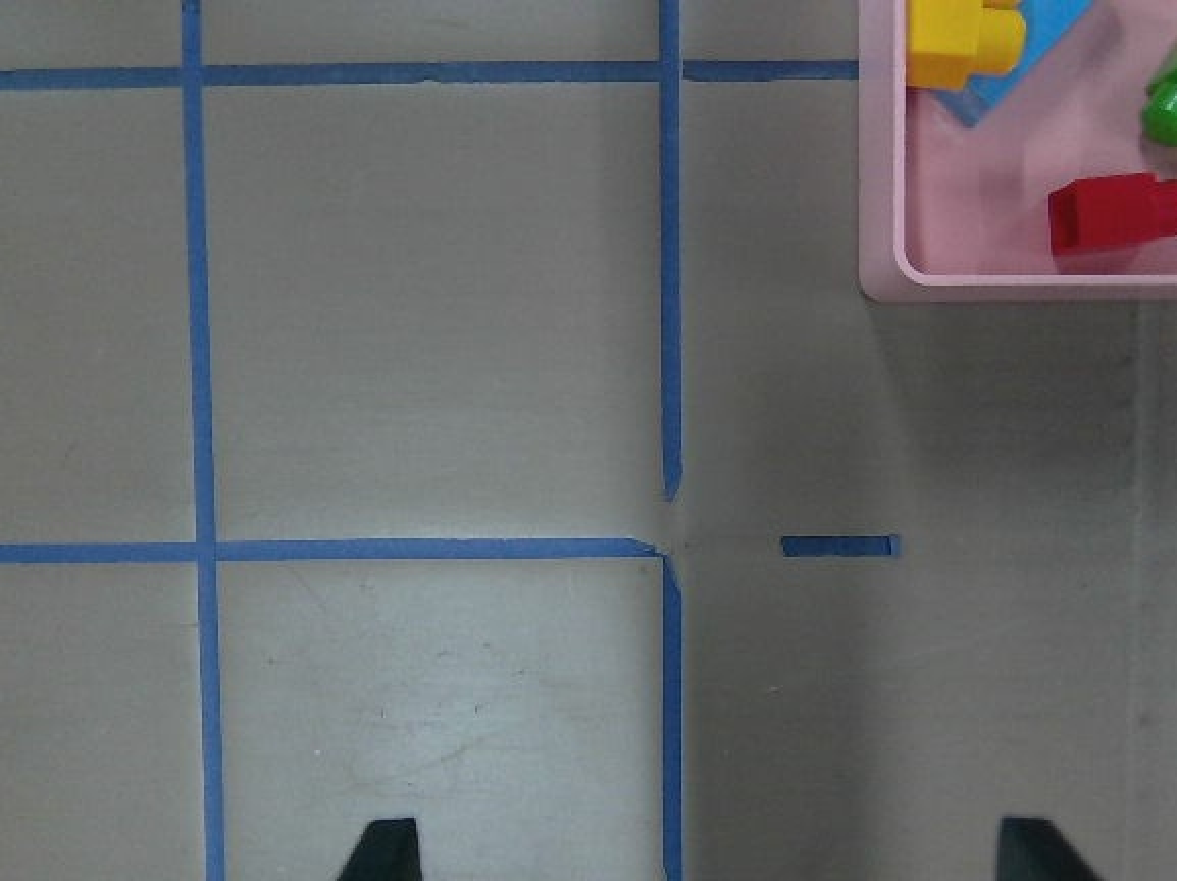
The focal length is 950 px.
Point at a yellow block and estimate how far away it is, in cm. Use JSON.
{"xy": [959, 39], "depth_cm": 40.8}
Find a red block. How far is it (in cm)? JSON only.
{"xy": [1133, 209], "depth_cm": 44.3}
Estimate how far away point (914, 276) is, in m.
0.379
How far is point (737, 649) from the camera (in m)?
0.490
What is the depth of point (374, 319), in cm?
48.4
